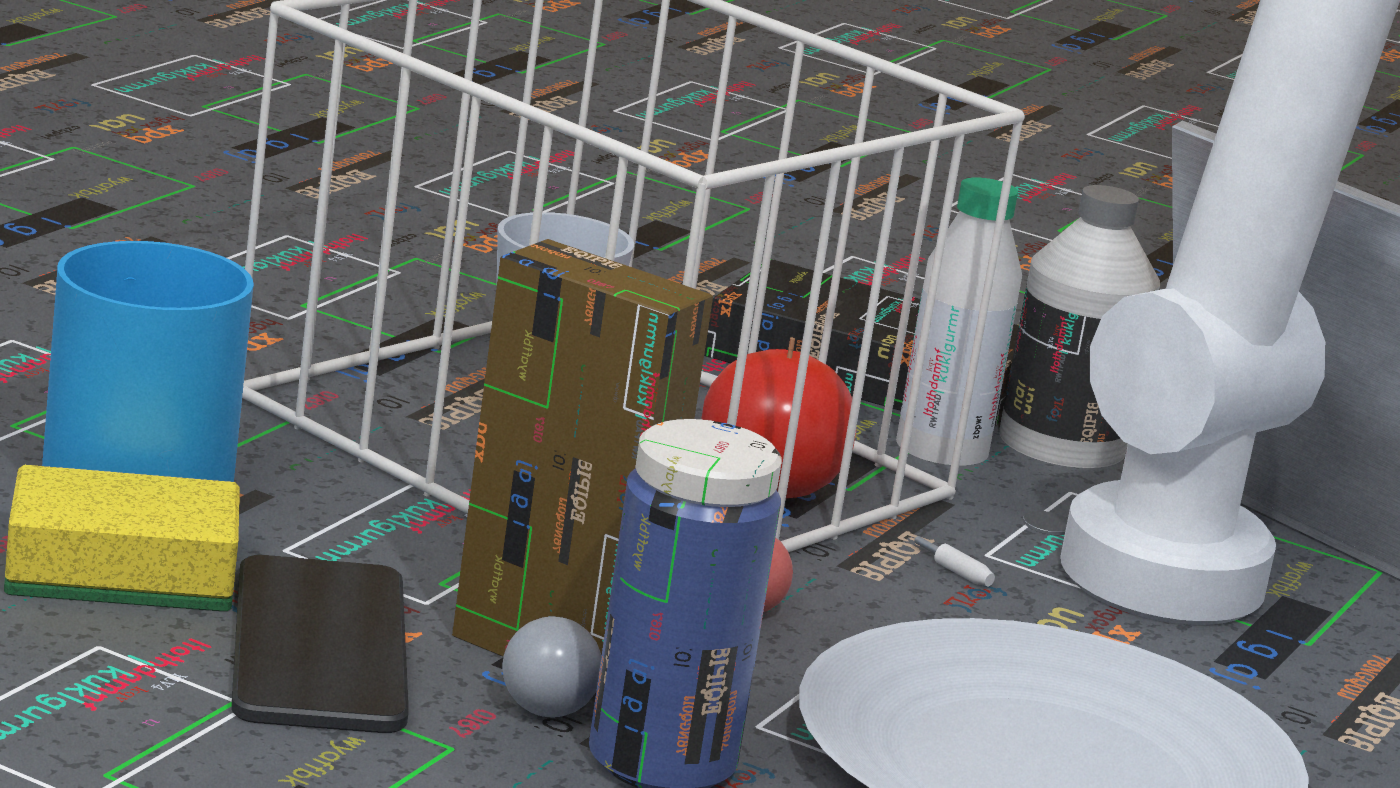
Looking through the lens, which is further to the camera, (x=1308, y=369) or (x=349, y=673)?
(x=1308, y=369)

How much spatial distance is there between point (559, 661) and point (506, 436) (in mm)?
105

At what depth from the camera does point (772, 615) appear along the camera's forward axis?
5.173 feet

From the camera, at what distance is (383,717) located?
1.410 m

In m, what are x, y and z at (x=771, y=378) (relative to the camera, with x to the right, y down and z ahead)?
(0.035, -0.008, 1.674)

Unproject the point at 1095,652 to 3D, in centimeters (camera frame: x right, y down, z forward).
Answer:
(18.1, 11.8, 154.8)

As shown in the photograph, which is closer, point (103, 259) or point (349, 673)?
point (349, 673)

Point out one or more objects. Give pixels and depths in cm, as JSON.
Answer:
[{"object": "bottle", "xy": [962, 330], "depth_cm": 175.6}, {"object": "coin", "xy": [1046, 522], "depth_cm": 172.4}]

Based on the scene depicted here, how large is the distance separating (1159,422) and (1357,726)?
171mm

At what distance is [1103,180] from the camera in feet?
7.577

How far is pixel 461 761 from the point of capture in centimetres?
140.0

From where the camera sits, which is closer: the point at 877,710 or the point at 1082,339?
the point at 877,710

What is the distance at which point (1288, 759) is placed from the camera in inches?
57.79

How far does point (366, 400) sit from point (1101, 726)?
40.4 cm

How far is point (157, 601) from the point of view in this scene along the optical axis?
58.72 inches

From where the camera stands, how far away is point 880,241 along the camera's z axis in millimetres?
1614

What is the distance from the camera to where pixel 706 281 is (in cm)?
200.0

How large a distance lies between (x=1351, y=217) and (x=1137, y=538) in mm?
187
